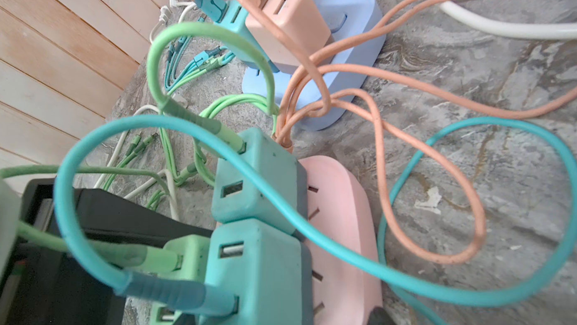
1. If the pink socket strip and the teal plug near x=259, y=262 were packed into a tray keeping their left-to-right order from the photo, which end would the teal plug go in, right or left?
Left.
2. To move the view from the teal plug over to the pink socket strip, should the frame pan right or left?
Right.
